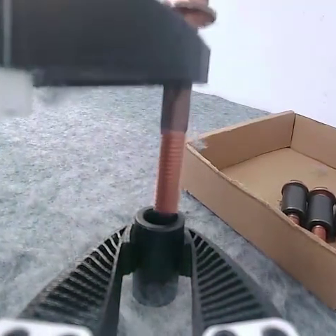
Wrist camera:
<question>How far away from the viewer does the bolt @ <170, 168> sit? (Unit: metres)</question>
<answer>It's about 0.112 m away.</answer>
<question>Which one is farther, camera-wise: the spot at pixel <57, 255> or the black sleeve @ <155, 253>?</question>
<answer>The spot at pixel <57, 255> is more distant.</answer>
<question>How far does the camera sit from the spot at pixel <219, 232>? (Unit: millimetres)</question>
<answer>The camera is 223 mm from the spot at pixel <219, 232>.</answer>
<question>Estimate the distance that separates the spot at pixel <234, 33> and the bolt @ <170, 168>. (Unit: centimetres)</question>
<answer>Close to 38.9 cm.</answer>
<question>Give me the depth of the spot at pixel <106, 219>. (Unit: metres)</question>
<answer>Somewhere near 0.224 m.</answer>
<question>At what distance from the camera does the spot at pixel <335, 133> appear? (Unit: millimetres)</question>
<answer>The spot at pixel <335, 133> sits about 300 mm away.</answer>
